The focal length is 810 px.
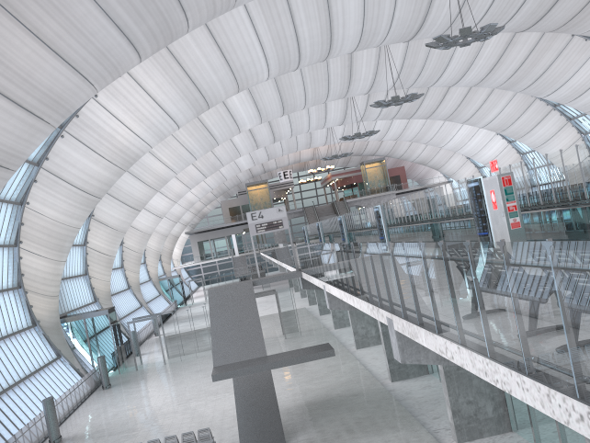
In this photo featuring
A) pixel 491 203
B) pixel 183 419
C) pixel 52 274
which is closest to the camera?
pixel 491 203

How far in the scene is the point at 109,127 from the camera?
43387 mm

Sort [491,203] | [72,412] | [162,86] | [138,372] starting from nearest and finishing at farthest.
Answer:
[491,203], [72,412], [162,86], [138,372]

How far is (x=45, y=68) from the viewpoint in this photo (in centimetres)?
2653

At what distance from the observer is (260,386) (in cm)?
2900

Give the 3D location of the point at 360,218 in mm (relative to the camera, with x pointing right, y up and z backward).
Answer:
(4482, 219, -55349)

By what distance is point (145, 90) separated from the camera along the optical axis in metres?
42.8

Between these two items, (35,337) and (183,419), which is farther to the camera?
(35,337)

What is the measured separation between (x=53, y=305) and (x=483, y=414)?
3121cm

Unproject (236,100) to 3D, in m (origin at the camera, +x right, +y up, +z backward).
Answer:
(-4.37, 9.08, -61.40)

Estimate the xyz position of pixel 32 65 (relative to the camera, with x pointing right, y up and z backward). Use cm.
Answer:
(-830, 493, -2608)

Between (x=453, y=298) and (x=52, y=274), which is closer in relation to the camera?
(x=453, y=298)

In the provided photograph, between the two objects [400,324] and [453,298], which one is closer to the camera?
[453,298]

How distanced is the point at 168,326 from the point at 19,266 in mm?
10531

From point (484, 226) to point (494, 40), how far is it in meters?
47.0

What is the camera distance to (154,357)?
55.5 metres

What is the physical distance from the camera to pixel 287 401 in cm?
3214

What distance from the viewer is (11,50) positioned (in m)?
25.1

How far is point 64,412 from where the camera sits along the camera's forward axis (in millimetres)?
39049

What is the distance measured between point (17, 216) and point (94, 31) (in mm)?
19114

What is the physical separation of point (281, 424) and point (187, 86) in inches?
913

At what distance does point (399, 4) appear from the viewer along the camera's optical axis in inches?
1756

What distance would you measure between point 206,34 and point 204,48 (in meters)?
0.94
